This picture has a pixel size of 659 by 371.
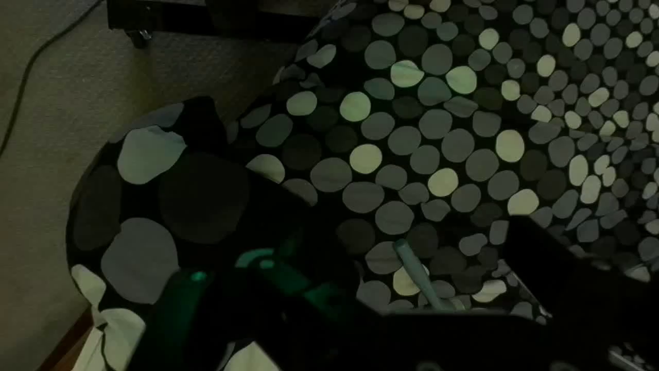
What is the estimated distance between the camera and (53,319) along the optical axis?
48.58 inches

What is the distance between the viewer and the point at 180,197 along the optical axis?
49.4 centimetres

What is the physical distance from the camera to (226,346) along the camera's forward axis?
113 mm

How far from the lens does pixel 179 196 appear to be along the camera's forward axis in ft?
1.62

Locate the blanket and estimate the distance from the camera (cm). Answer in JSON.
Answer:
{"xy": [401, 138], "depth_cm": 52.8}

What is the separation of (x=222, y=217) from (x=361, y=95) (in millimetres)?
262

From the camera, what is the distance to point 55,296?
4.018 feet

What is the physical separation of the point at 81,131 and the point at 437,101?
1133 millimetres

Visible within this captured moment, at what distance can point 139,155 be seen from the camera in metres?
0.53

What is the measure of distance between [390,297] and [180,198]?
1.006 ft

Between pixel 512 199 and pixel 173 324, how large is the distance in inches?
20.72

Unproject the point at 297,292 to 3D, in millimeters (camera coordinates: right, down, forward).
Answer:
(-8, 27, 94)

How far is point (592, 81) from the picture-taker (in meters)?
0.55

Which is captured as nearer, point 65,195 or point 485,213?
point 485,213

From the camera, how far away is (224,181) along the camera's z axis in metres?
0.49

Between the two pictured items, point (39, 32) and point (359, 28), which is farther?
point (39, 32)

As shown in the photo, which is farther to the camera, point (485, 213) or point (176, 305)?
point (485, 213)

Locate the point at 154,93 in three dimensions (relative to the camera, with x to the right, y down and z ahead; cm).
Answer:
(-56.6, -29.8, 121.4)
